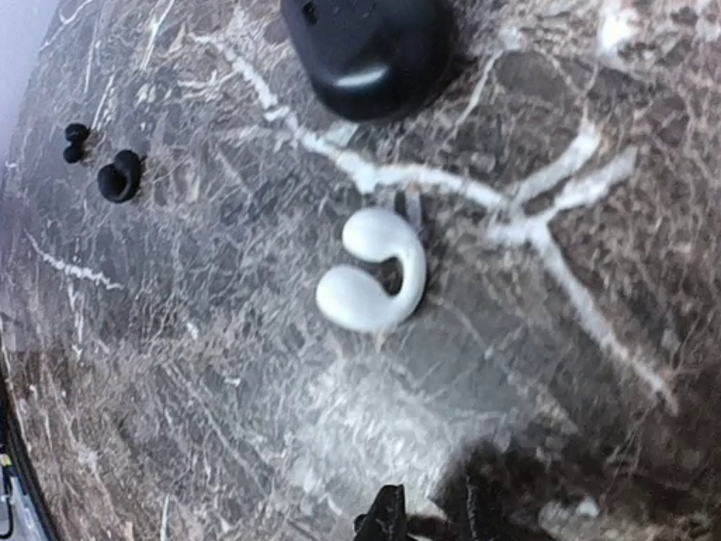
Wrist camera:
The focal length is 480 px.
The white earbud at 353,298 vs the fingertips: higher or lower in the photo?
higher

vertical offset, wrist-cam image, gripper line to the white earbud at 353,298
0.035 m up

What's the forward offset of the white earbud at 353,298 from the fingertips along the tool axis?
approx. 0.028 m

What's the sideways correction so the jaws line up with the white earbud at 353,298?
0.017 m left

